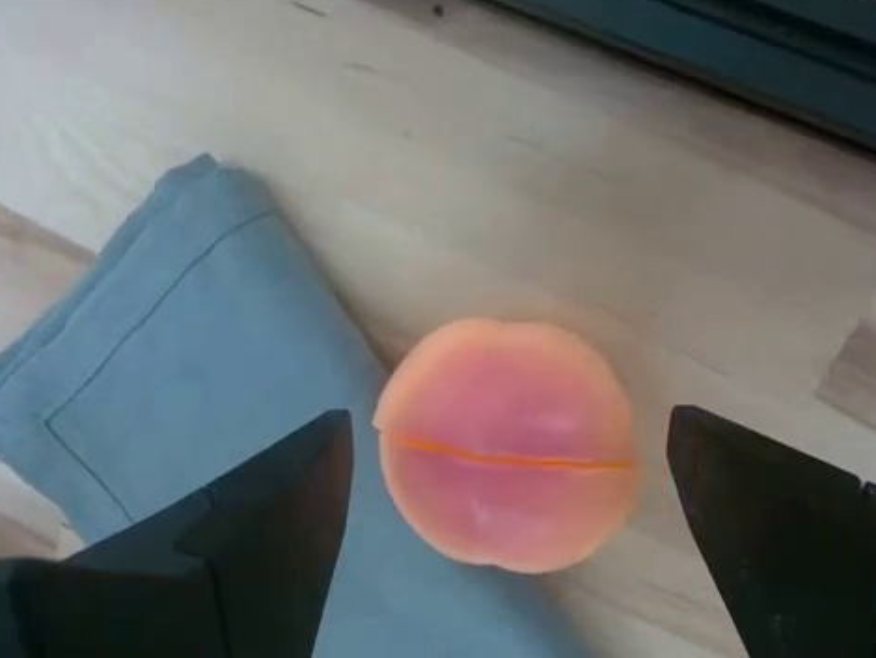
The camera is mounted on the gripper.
Prompt: Depth estimate for the grey-blue cloth at pixel [198, 349], please.
Response: Depth: 152 millimeters.

Prompt: L/R offset to the grey-blue cloth at pixel [198, 349] from the tips?
Response: Around 75 millimeters to the left.

Prompt: You're looking through the wrist camera. How would you move to aim straight at the round peach-coloured toy fruit at pixel [504, 409]?
Response: Adjust 2 millimeters to the left and 3 millimeters up.

